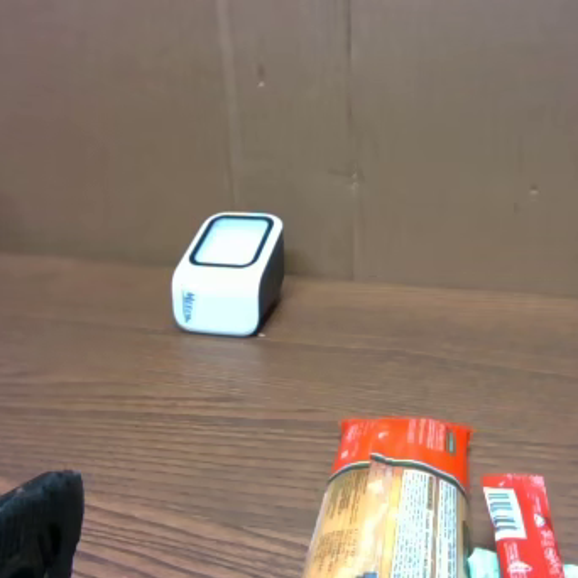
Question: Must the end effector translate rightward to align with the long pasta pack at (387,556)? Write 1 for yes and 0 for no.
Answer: 1

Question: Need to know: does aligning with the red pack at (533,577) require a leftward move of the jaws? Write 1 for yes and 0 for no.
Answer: 0

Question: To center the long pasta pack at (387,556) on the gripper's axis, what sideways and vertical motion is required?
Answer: right by 1.9 cm, down by 14.6 cm

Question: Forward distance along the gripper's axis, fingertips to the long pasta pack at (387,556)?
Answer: ~11.3 cm

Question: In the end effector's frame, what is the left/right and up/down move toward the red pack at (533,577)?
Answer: right by 8.2 cm, down by 14.0 cm

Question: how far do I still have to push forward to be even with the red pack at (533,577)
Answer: ~9.8 cm

